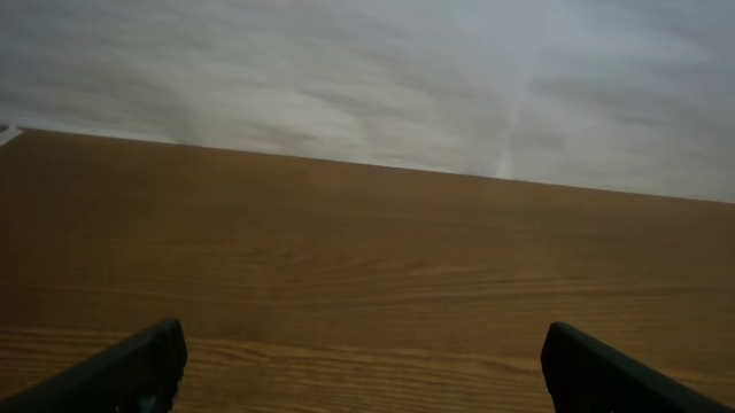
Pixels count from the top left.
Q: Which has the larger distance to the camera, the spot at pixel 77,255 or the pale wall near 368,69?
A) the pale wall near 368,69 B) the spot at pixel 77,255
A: A) the pale wall near 368,69
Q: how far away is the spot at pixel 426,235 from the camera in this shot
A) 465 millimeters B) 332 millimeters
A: A) 465 millimeters
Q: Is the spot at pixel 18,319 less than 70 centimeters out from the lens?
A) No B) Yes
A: B) Yes
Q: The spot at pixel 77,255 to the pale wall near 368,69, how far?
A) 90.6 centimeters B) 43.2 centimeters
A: B) 43.2 centimeters
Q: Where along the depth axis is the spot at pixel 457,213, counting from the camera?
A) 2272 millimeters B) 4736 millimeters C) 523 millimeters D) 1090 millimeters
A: C) 523 millimeters
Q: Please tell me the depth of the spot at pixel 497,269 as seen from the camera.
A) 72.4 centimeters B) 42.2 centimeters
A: B) 42.2 centimeters
